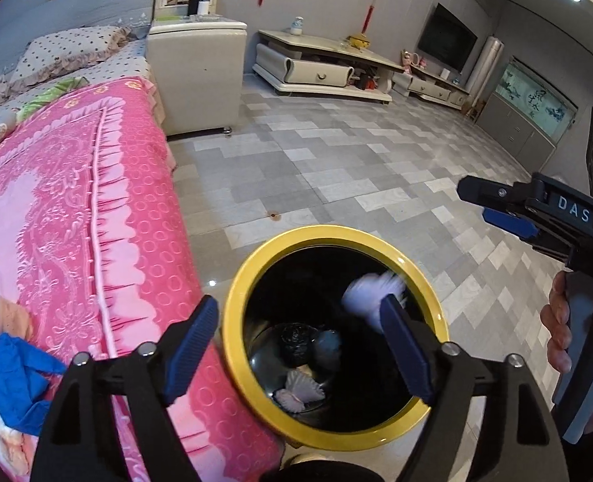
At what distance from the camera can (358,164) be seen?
131.4 centimetres

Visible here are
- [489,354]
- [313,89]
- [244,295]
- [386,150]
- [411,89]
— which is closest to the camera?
[244,295]

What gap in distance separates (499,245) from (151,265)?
1.732m

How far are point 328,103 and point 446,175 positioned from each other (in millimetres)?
1080

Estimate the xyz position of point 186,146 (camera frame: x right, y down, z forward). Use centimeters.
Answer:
(-55.1, -46.2, 110.9)

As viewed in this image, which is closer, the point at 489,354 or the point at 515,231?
the point at 515,231

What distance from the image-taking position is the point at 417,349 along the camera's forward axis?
0.077 meters

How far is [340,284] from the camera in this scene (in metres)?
0.376

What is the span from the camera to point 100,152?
0.854 feet

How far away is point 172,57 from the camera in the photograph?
76.6cm

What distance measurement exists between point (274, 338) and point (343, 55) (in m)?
2.043

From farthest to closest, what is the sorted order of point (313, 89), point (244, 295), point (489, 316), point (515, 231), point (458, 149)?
1. point (458, 149)
2. point (313, 89)
3. point (489, 316)
4. point (244, 295)
5. point (515, 231)

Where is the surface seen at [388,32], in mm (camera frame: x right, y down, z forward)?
(1113, -2501, 2124)

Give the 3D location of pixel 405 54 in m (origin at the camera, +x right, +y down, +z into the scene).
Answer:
(1.447, -2.454, 2.441)

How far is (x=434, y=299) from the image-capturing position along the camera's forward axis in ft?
0.983

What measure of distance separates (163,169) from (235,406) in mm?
312

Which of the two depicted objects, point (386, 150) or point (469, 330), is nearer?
point (469, 330)

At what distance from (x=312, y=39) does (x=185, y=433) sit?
2453 millimetres

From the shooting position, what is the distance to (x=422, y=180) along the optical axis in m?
1.392

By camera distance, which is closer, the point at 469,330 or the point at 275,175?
the point at 469,330

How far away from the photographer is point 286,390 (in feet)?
1.287

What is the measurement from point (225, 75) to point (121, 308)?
1161mm

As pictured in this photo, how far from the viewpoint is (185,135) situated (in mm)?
1168
